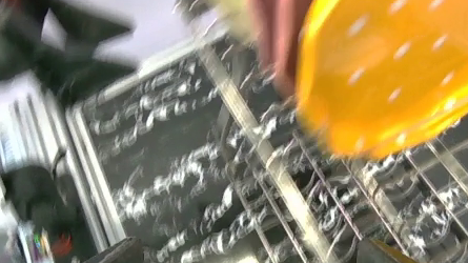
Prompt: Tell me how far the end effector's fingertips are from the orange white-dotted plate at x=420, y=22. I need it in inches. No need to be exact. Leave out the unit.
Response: 7

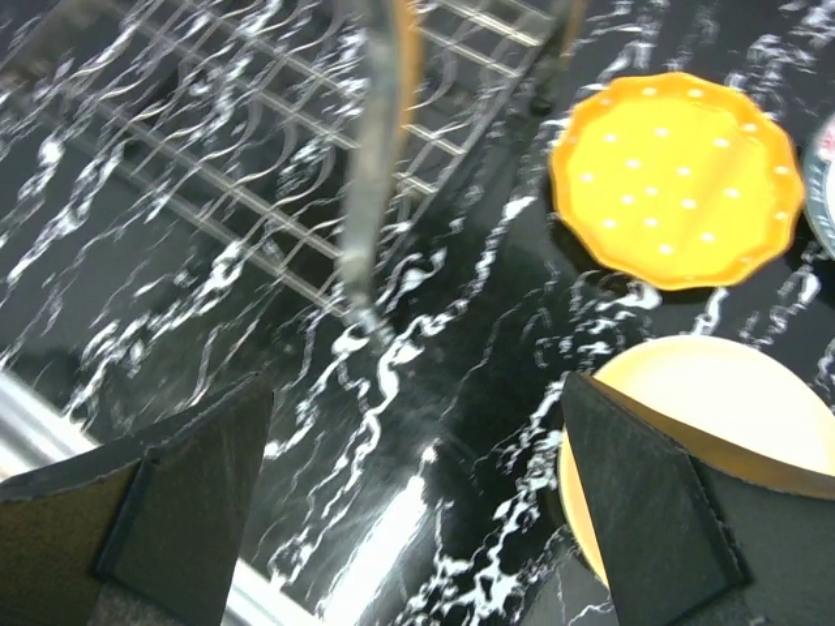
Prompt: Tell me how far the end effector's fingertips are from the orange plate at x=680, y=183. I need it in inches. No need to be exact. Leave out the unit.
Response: 15

